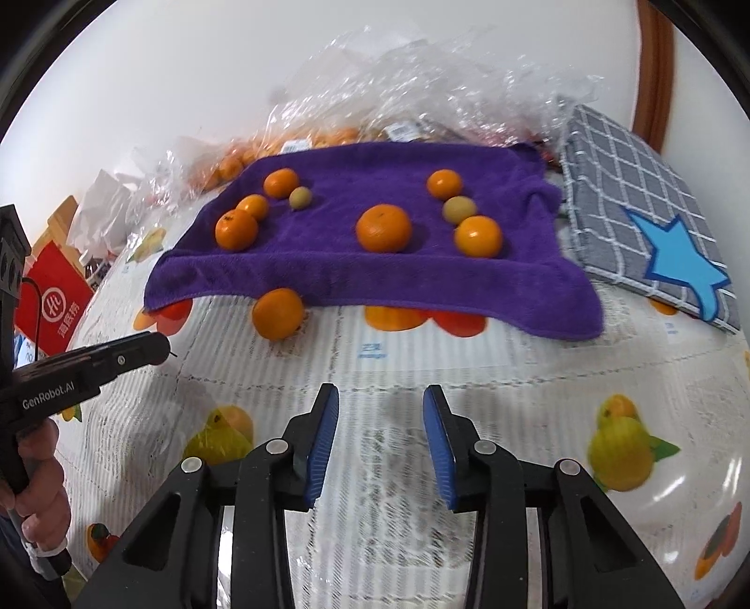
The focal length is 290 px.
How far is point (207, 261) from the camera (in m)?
0.20
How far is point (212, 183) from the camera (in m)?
0.37
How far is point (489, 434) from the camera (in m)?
0.14
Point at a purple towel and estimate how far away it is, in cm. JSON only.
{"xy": [529, 284], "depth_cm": 15.5}
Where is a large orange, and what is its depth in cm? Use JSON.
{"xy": [277, 314], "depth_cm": 17.5}
